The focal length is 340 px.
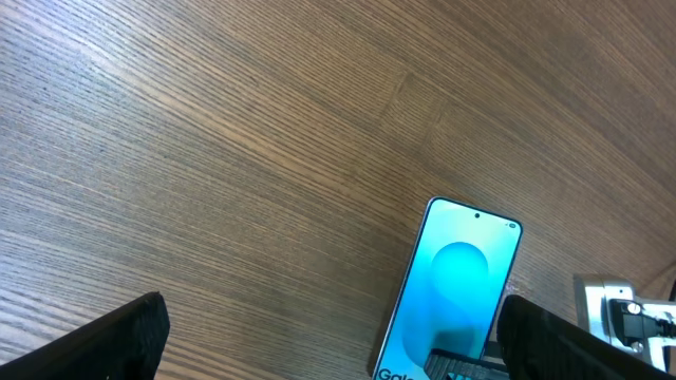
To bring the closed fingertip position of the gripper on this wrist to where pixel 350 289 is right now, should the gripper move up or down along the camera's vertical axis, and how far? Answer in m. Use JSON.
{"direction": "down", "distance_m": 0.035}

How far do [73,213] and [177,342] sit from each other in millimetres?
96

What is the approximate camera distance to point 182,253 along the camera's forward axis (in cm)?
20.4

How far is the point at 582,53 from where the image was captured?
27.4cm

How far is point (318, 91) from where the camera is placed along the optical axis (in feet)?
0.713

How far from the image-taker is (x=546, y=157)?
27.5cm

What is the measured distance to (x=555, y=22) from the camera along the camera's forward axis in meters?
0.263

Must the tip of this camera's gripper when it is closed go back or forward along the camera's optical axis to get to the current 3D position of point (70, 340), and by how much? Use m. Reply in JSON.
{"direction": "back", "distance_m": 0.029}

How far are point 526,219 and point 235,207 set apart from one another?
22.6cm

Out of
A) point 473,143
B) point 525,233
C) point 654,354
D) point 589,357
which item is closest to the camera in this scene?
point 589,357

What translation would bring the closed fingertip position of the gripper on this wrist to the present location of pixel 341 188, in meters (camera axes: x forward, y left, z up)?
(0.133, -0.003, 0.035)

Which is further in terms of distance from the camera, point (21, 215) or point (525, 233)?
point (525, 233)

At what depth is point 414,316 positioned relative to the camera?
24.6 cm

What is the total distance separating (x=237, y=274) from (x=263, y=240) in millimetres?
27

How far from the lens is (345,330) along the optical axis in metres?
0.241

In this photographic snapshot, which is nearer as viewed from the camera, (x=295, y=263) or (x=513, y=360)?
(x=513, y=360)

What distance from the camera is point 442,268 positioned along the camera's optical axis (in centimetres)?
24.8

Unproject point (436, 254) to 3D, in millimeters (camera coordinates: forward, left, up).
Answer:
(246, -70, -46)

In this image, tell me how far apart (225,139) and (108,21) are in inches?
3.36

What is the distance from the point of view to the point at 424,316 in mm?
248

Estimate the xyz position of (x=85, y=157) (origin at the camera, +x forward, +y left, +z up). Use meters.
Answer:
(0.185, 0.138, 0.018)

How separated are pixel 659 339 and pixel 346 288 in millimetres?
172

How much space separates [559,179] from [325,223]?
20.1cm

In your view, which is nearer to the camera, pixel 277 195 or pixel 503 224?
pixel 277 195

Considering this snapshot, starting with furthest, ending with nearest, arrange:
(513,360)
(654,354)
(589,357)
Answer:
(654,354) → (513,360) → (589,357)

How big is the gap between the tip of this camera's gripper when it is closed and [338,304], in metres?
0.148

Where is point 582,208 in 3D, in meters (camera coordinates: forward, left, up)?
(0.292, -0.210, -0.015)
